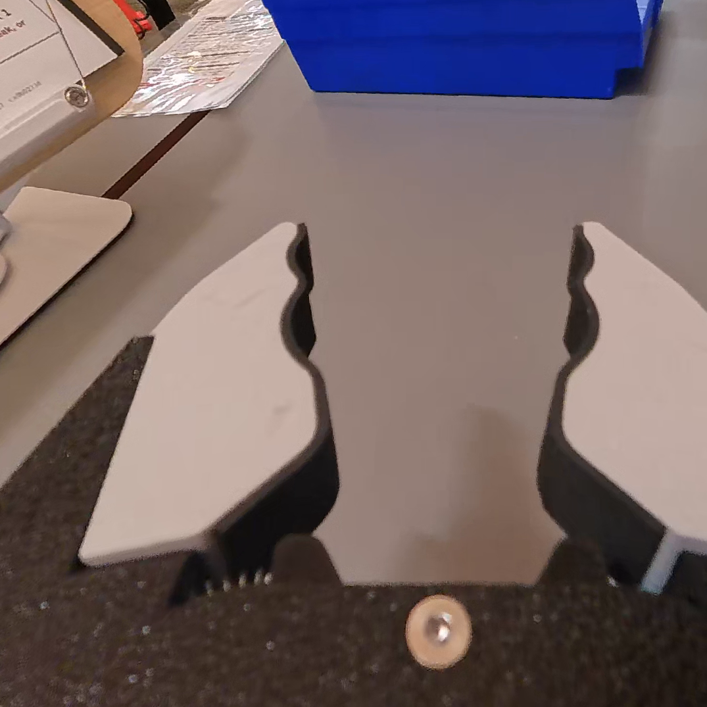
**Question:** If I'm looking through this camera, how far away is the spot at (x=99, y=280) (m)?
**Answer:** 0.380 m

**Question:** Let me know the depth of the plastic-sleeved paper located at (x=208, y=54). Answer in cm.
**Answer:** 57.5 cm

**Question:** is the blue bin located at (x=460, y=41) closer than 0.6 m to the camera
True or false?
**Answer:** true

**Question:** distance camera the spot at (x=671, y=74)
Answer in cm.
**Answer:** 32.6 cm

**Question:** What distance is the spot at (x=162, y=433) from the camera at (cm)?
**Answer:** 8.0 cm

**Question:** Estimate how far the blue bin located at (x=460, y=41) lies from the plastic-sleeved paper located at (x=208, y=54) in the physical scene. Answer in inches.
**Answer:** 13.7 in

